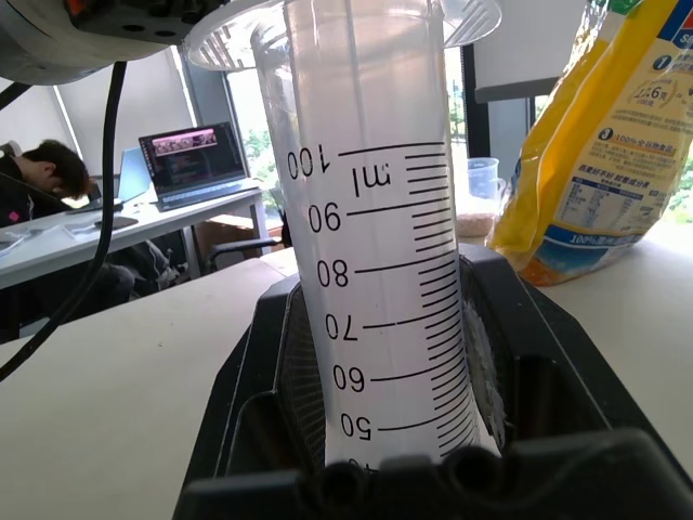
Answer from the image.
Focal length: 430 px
Now find how far the spot at (x=414, y=234) is from the spot at (x=449, y=199). Report lengths in millimeters. Just the number.

10

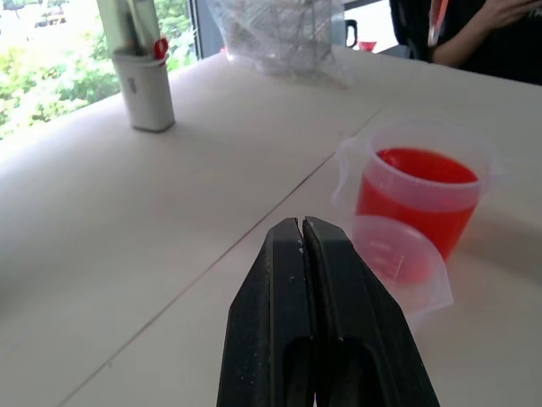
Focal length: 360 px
Now find how far the spot at (x=275, y=32) is from the spot at (x=160, y=254). Report lengths in millimeters. Just the number.

417

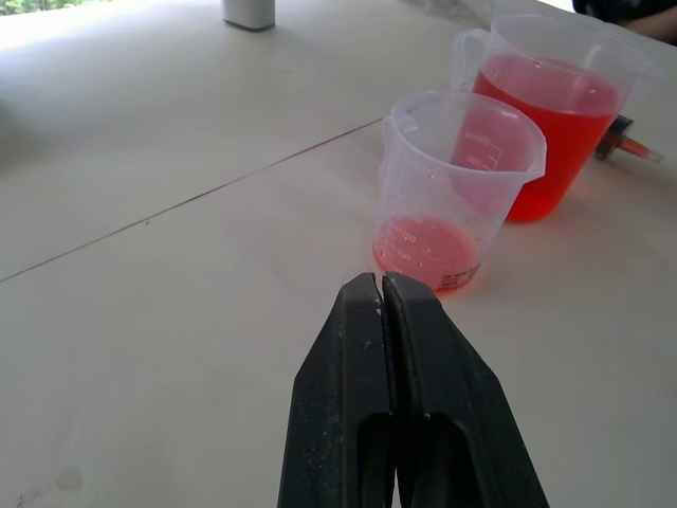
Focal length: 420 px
Now find how far the spot at (x=274, y=211) is from the spot at (x=12, y=461). Report lengths in millimeters. Just the number.

174

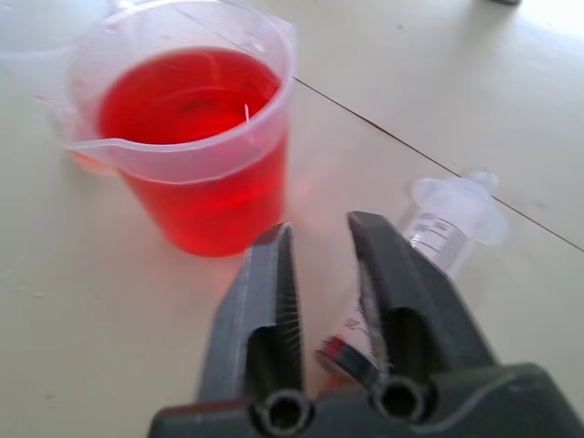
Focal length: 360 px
Now find how far the spot at (x=267, y=278) is from the spot at (x=392, y=134). Report lengths in millimeters. Just the number.

193

